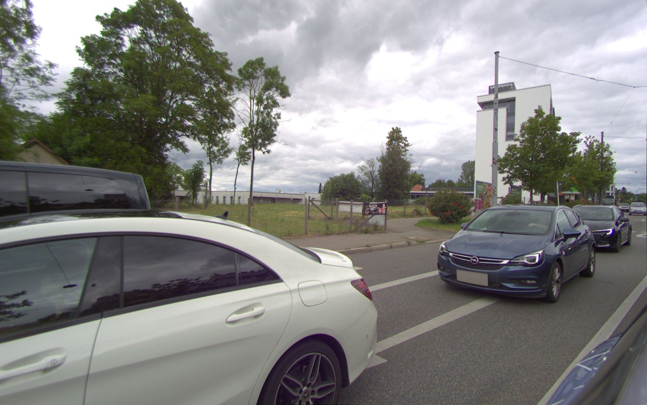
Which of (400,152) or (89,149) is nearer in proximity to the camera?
(89,149)

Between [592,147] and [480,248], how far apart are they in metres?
51.8

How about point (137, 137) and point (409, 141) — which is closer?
point (137, 137)

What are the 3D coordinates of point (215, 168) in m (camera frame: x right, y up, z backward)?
(-12.33, 3.47, -39.61)

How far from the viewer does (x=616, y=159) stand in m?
43.6

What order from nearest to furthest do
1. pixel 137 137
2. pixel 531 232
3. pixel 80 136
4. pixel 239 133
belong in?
pixel 531 232 < pixel 80 136 < pixel 137 137 < pixel 239 133

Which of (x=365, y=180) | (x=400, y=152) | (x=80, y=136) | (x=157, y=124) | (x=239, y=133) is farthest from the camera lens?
(x=400, y=152)

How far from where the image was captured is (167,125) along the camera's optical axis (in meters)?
25.8

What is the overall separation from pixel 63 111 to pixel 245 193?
130ft

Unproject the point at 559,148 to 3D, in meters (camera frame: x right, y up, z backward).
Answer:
(18.15, 3.64, -25.23)

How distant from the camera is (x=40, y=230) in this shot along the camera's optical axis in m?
1.44

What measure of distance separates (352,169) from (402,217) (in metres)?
35.5

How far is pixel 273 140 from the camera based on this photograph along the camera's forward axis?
32.1 metres

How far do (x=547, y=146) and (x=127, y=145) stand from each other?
99.2ft

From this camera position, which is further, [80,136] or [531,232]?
[80,136]

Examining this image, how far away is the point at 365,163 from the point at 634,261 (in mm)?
52666

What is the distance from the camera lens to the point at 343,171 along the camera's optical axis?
184ft

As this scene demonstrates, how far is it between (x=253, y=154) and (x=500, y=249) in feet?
97.9

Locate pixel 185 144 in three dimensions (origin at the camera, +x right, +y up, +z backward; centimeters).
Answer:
(-954, 368, -2382)

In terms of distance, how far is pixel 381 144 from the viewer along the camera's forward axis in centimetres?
6139

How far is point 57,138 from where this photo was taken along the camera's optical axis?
65.3 feet

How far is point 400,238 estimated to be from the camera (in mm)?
12217

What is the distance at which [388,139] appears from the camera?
6616cm
